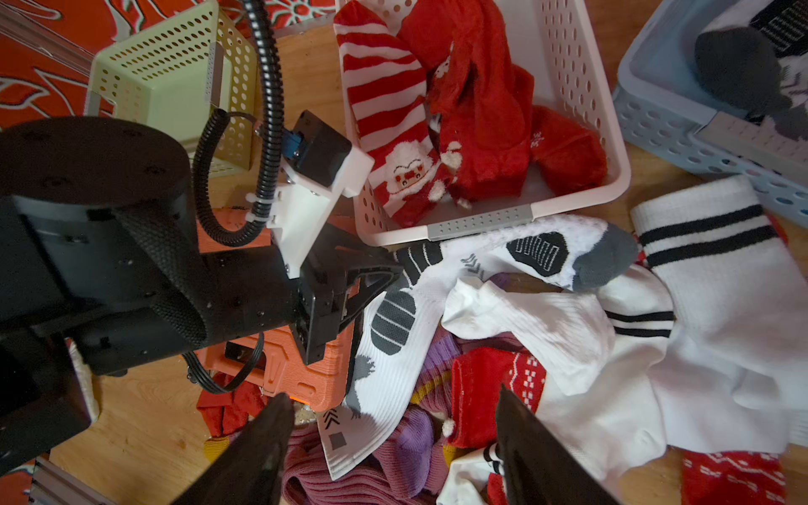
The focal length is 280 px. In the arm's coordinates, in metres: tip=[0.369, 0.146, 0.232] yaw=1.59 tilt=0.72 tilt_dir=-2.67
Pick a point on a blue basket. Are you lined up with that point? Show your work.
Blue basket: pixel (656, 113)
Where the gripper would land if it went straight down: (467, 338)
Offset right in the image ≈ 0.145 m
Offset up in the image ≈ 0.160 m
Image right, in the arm's axes = (cos(yaw), sin(yaw)) = (cos(1.59), sin(1.59)) = (-0.019, 1.000)
Image up, in the arm's axes = (-sin(yaw), cos(yaw)) = (-1.000, -0.019)
Move = offset right × image right + offset up × image up = 0.145 × (-0.019, 1.000) + 0.160 × (-1.000, -0.019) = (-0.163, 0.142) m
Target = tip + move = (0.369, 0.146) + (-0.163, 0.142) = (0.206, 0.288) m
Distance to move = √((-0.163)² + 0.142²) = 0.216 m
Lined up (within 0.02 m)? 0.216 ≥ 0.02, so no
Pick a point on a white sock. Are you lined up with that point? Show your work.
White sock: pixel (393, 333)
Where the gripper would land if it went straight down: (467, 338)
Offset right in the image ≈ -0.069 m
Offset up in the image ≈ 0.003 m
Image right, in the arm's axes = (cos(yaw), sin(yaw)) = (cos(1.59), sin(1.59)) = (-0.019, 1.000)
Image up, in the arm's axes = (-sin(yaw), cos(yaw)) = (-1.000, -0.019)
Move = offset right × image right + offset up × image up = -0.069 × (-0.019, 1.000) + 0.003 × (-1.000, -0.019) = (-0.002, -0.069) m
Target = tip + move = (0.369, 0.146) + (-0.002, -0.069) = (0.367, 0.077) m
Distance to move = √((-0.002)² + (-0.069)²) = 0.069 m
Lined up (within 0.02 m)? 0.069 ≥ 0.02, so no
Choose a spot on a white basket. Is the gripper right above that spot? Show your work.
White basket: pixel (581, 87)
Where the gripper would land if it went straight down: (467, 338)
Offset right in the image ≈ 0.102 m
Offset up in the image ≈ 0.193 m
Image right, in the arm's axes = (cos(yaw), sin(yaw)) = (cos(1.59), sin(1.59)) = (-0.019, 1.000)
Image up, in the arm's axes = (-sin(yaw), cos(yaw)) = (-1.000, -0.019)
Move = offset right × image right + offset up × image up = 0.102 × (-0.019, 1.000) + 0.193 × (-1.000, -0.019) = (-0.195, 0.098) m
Target = tip + move = (0.369, 0.146) + (-0.195, 0.098) = (0.174, 0.244) m
Distance to move = √((-0.195)² + 0.098²) = 0.218 m
Lined up (within 0.02 m)? 0.218 ≥ 0.02, so no
